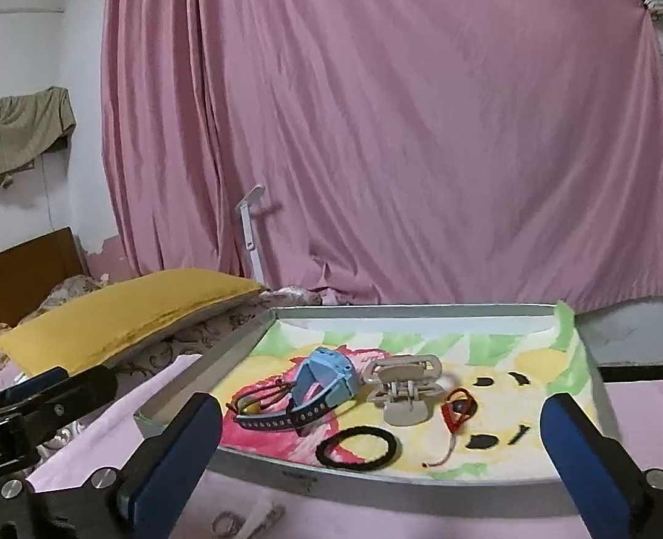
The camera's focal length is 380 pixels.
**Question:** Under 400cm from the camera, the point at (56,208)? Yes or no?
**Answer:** yes

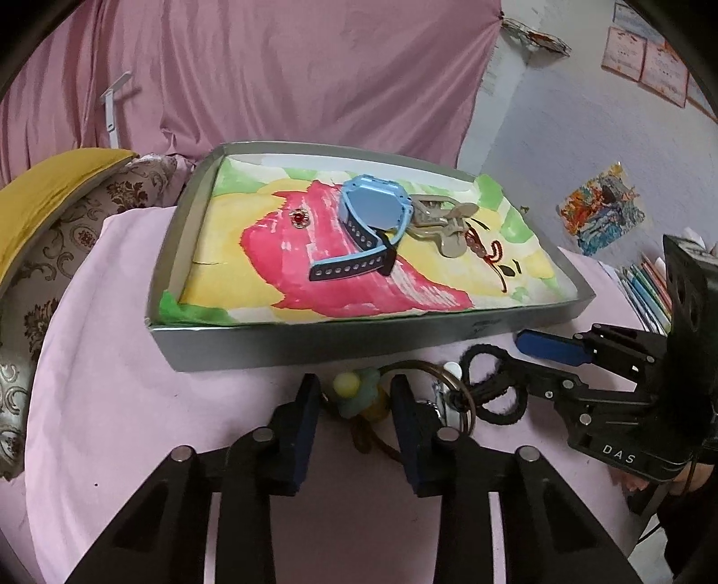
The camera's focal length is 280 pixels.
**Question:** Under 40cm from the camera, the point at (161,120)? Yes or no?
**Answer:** no

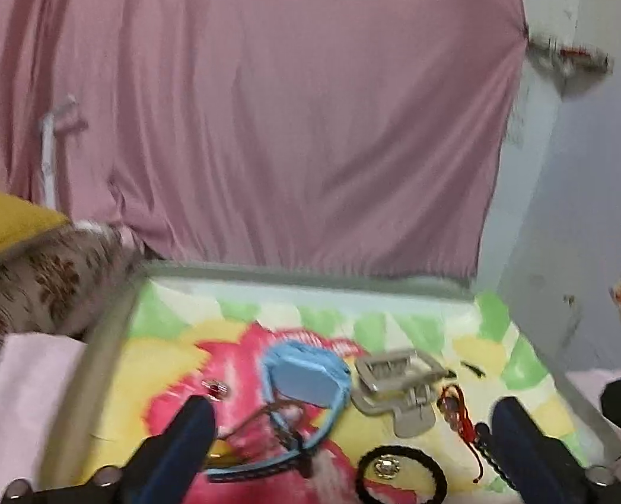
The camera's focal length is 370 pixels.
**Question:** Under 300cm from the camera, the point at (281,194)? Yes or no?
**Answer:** yes

